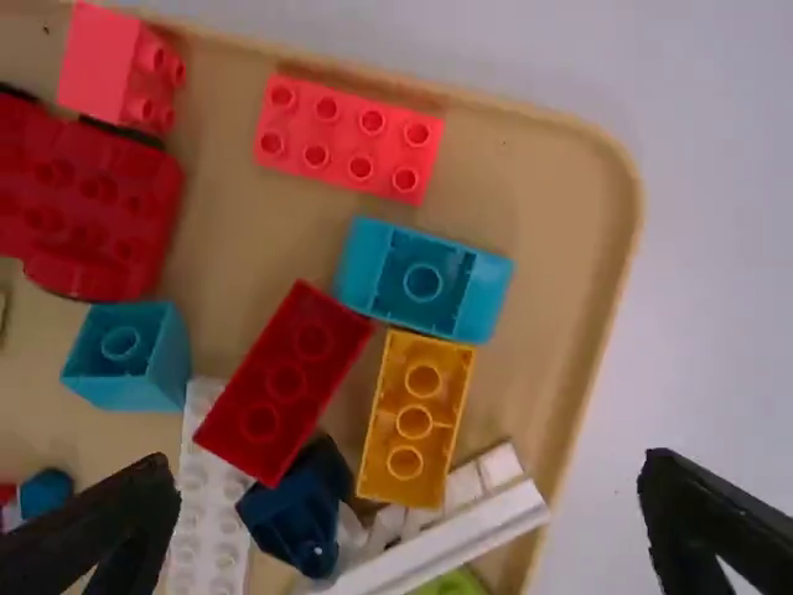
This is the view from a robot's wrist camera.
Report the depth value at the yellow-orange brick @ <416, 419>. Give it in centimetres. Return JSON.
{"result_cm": 17.9}
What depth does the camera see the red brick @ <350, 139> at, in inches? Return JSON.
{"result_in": 6.8}
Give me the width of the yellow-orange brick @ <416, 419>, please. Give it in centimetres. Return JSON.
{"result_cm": 3.2}
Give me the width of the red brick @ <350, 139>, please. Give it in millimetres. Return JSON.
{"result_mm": 32}
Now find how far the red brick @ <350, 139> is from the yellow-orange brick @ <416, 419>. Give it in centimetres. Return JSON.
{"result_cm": 10.5}
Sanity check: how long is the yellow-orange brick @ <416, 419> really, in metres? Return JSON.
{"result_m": 0.063}
